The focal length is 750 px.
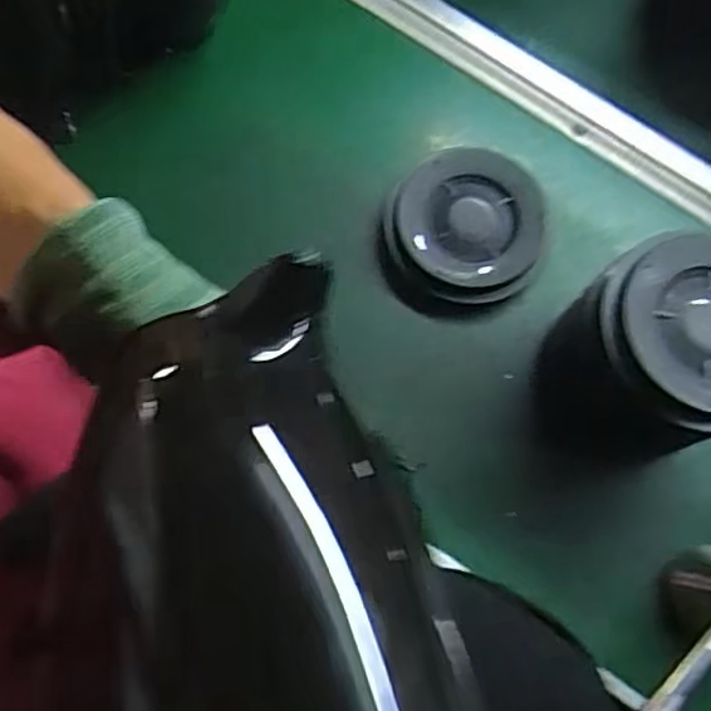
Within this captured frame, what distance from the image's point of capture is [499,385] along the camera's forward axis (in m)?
0.549

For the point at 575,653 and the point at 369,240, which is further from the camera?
the point at 369,240

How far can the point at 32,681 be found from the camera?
0.330 metres

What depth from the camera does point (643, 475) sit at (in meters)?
0.536

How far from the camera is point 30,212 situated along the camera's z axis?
0.880ft

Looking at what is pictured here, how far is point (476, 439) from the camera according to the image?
1.768ft

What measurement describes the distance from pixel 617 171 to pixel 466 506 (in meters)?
0.297

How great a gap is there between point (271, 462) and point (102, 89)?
44.0cm

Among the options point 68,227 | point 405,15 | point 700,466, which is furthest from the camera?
point 405,15

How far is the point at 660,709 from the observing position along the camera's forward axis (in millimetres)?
440

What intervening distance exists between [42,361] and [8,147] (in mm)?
221

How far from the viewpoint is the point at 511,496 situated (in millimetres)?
533

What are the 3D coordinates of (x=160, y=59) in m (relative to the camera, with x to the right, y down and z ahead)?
(-0.152, -0.231, 0.588)

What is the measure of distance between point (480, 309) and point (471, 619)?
0.712 feet

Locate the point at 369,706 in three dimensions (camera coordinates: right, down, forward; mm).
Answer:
(5, 130, 279)

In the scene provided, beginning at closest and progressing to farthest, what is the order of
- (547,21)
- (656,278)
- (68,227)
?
(68,227) → (656,278) → (547,21)

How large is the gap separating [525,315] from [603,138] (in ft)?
0.560

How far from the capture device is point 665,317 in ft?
1.447

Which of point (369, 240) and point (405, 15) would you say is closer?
point (369, 240)

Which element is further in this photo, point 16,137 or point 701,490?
point 701,490

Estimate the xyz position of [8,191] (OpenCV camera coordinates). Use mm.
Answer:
(-125, -59, 272)

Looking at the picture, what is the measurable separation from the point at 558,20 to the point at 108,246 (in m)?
0.570

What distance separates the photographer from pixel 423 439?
0.546 m
